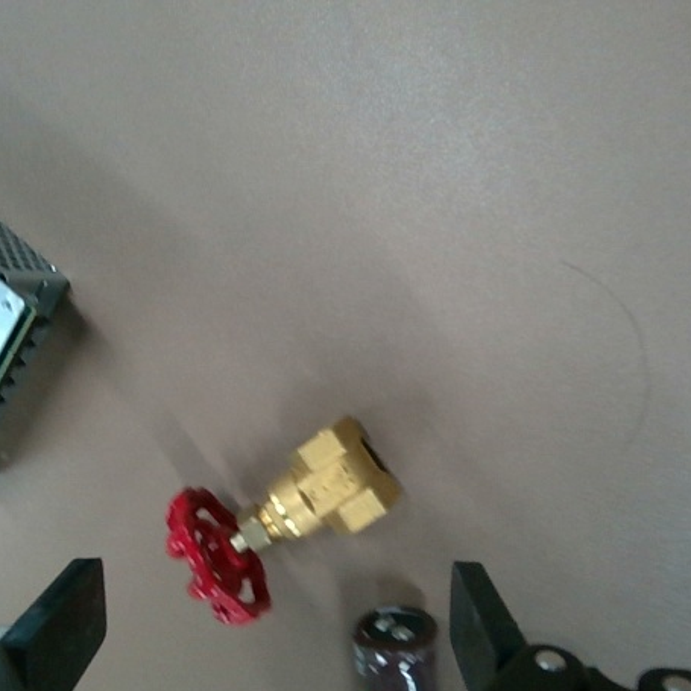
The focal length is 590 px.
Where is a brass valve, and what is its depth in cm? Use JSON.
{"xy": [287, 524], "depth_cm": 19.8}
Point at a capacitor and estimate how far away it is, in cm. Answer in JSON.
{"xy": [394, 668], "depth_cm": 19.5}
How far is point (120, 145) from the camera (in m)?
0.227
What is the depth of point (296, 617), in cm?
23.4
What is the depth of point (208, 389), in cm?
23.0
